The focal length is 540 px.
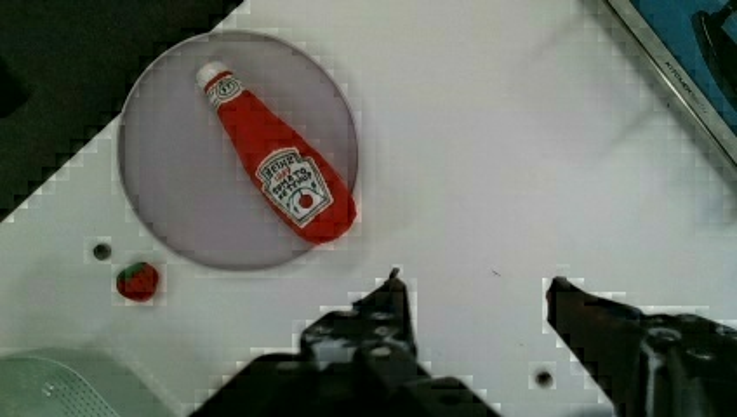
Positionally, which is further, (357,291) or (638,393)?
(357,291)

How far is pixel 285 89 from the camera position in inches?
21.67

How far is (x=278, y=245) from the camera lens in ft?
1.84

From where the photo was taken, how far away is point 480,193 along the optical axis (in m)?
0.57

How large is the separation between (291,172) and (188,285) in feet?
0.56

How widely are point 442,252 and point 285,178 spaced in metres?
0.18

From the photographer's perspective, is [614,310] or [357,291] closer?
[614,310]

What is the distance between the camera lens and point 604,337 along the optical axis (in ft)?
0.48

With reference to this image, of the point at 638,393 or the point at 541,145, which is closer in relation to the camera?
the point at 638,393

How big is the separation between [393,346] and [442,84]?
0.47 m

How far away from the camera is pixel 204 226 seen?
55.3 cm

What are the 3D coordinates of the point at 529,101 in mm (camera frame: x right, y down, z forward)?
(157, -106, 557)

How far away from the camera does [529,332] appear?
56.1 cm

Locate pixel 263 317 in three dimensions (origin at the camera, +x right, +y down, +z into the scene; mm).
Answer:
(-120, 119, 563)

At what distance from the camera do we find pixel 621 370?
0.14m

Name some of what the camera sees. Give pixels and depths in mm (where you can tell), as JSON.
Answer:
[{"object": "bare white table", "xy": [522, 131], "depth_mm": 561}, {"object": "ketchup", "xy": [278, 164], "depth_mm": 500}, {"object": "pale lilac plate", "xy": [174, 190]}]

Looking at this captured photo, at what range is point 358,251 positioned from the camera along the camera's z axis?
56.4cm

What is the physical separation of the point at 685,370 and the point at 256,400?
0.09 meters
